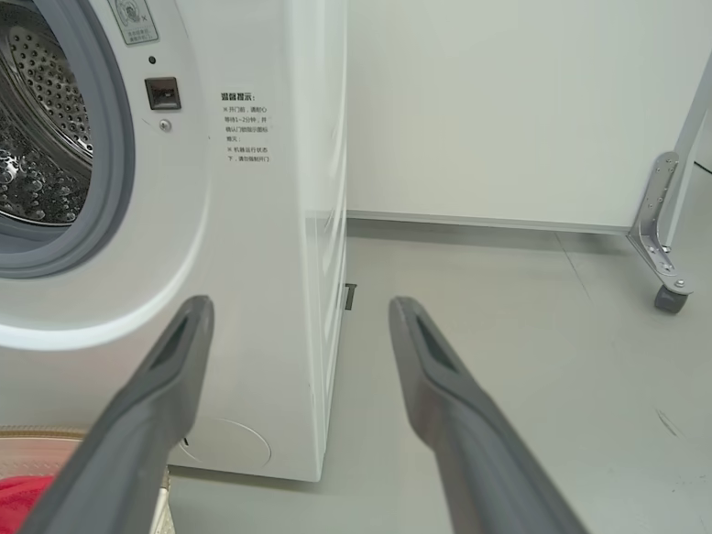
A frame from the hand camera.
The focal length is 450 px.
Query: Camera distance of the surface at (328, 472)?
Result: 21.2 inches
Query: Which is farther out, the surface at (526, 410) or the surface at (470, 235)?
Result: the surface at (470, 235)
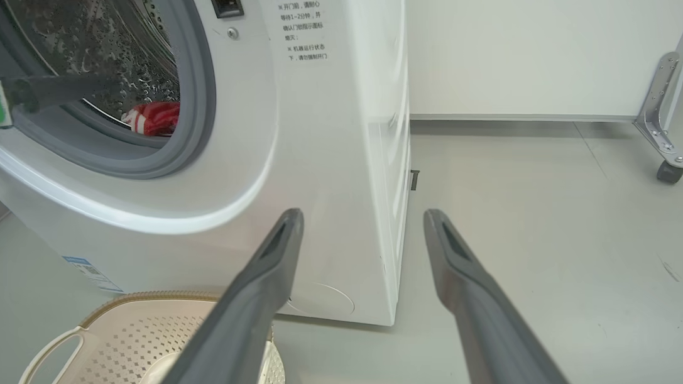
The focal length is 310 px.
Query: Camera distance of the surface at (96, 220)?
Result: 15.9 inches
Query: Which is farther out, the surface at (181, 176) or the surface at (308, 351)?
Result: the surface at (308, 351)
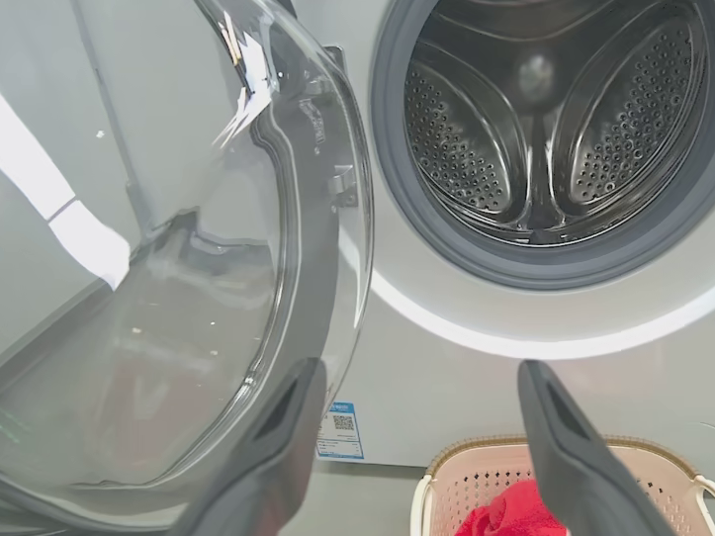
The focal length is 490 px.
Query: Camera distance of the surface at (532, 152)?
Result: 27.1 inches
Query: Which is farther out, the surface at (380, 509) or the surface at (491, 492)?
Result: the surface at (380, 509)
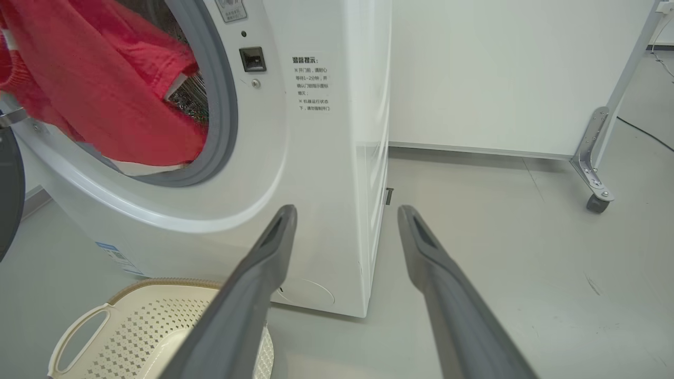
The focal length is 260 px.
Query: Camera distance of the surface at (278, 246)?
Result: 3.2 inches
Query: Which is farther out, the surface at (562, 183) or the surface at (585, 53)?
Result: the surface at (562, 183)
